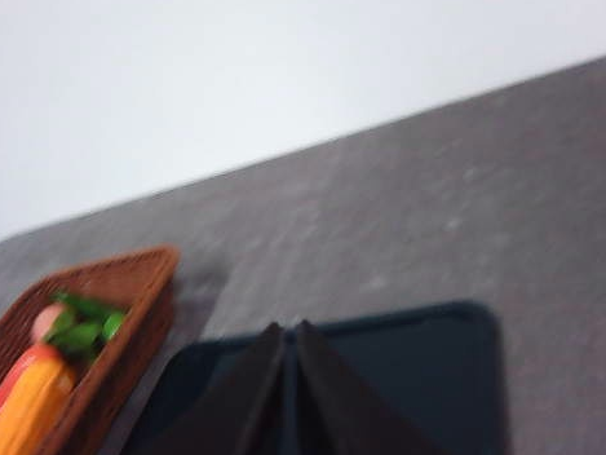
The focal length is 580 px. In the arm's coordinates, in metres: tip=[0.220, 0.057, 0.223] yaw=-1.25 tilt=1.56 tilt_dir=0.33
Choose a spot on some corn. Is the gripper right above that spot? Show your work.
Corn: pixel (21, 429)
Where the gripper would land: below the image
Error right in the image ≈ -0.279 m
Error up in the image ≈ 0.231 m
Image right, in the arm's axes = (cos(yaw), sin(yaw)) = (cos(-1.25), sin(-1.25)) = (0.315, -0.949)
Image up, in the arm's axes = (-sin(yaw), cos(yaw)) = (0.949, 0.315)
Move = error right * image right + error up * image up = -0.279 * (0.315, -0.949) + 0.231 * (0.949, 0.315) = (0.131, 0.338) m
New position = tip + move = (0.220, 0.057) + (0.131, 0.338) = (0.351, 0.395) m
Length of the move = sqrt(0.131^2 + 0.338^2) = 0.362 m
Lined up (within 0.02 m)? 0.362 >= 0.02, so no
